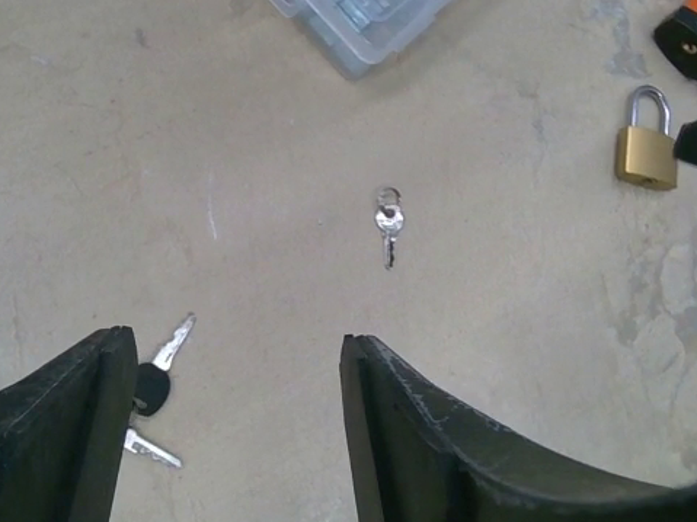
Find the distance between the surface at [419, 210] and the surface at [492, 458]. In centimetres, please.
around 28.1 centimetres

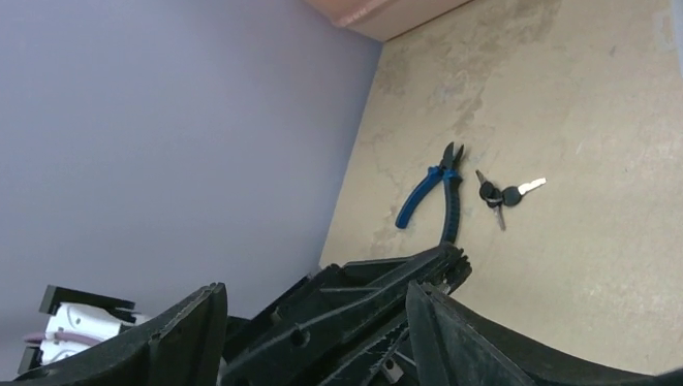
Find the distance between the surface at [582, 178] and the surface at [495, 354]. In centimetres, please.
around 44.6 centimetres

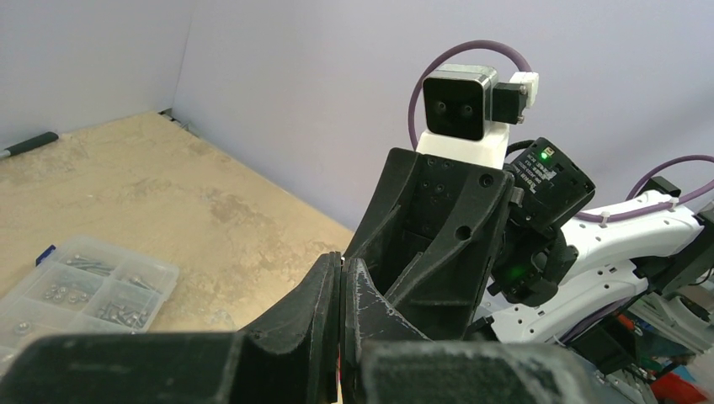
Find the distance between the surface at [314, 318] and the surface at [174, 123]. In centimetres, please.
around 85.4 centimetres

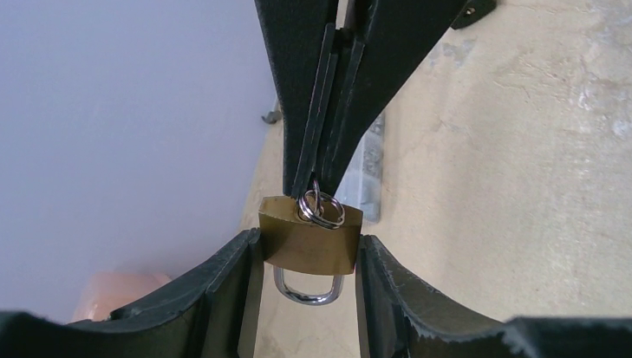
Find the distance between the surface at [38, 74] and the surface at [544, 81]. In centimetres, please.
around 65.6 centimetres

